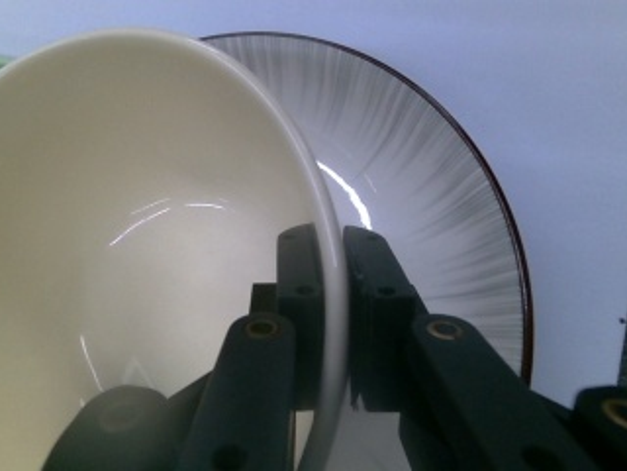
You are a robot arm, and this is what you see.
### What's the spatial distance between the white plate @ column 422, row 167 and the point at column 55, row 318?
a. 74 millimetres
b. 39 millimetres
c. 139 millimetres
c

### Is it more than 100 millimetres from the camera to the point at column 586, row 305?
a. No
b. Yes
b

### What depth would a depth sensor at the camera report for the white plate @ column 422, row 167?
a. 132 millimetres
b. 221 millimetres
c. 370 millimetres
a

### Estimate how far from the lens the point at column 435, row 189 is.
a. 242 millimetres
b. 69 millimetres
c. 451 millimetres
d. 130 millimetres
d

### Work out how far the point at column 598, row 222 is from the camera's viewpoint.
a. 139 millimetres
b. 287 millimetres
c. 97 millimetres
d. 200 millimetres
a

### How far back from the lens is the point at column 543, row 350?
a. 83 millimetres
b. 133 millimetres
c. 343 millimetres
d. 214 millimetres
b

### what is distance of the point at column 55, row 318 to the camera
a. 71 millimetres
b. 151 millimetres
b

